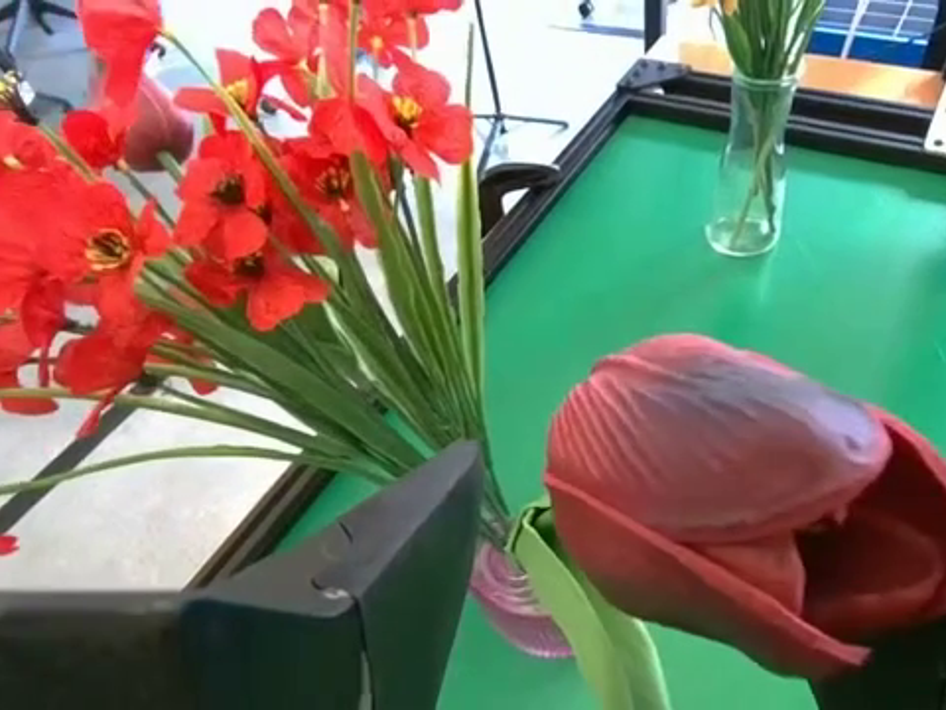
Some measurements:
(1) Suppose a depth sensor read the dark red bud located at [753, 515] as exactly as far away as the vase located at [515, 604], and the reading for the vase located at [515, 604] was accurate. Was the reading for the dark red bud located at [753, 515] too low or too high?
Solution: too high
(2) Leaving out the nearer of the dark red bud located at [753, 515] and the vase located at [515, 604] to the camera, is the vase located at [515, 604] the one left?
Solution: yes
(3) If the robot grabbed the vase located at [515, 604] when it meant to grab the dark red bud located at [753, 515], did it err to the right or left?
Solution: left
